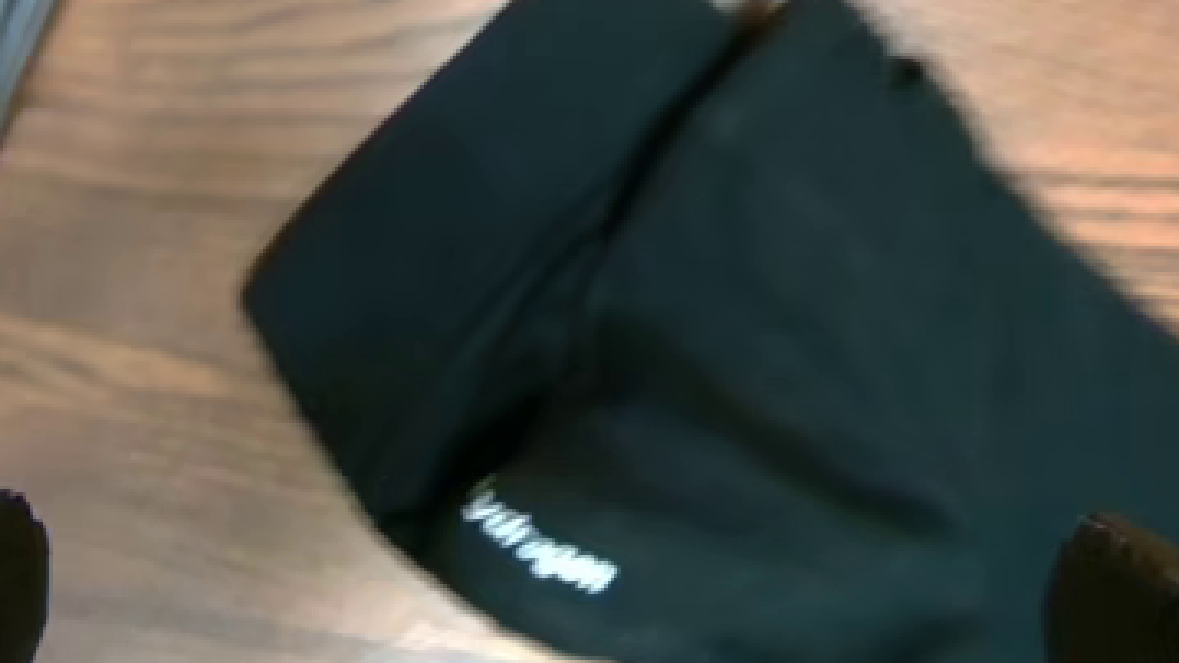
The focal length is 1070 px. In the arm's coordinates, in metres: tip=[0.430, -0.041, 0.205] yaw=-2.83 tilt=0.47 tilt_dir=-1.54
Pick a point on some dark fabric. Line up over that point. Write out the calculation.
Dark fabric: at (694, 342)
Where the gripper would land: (452, 291)
Error right in the picture ≈ 0.067 m
Error up in the picture ≈ -0.014 m
Picture right, in the arm's axes = (cos(yaw), sin(yaw)) = (cos(-2.83), sin(-2.83)) = (-0.952, -0.307)
Picture up, in the arm's axes = (-sin(yaw), cos(yaw)) = (0.307, -0.952)
Move = error right · picture right + error up · picture up = 0.067 · (-0.952, -0.307) + (-0.014) · (0.307, -0.952) = (-0.068, -0.007) m
New position = tip + move = (0.430, -0.041) + (-0.068, -0.007) = (0.362, -0.048) m
Distance to move = √((-0.068)² + (-0.007)²) = 0.068 m
Lined up before moving (within 0.02 m)? 0.068 ≥ 0.02, so no
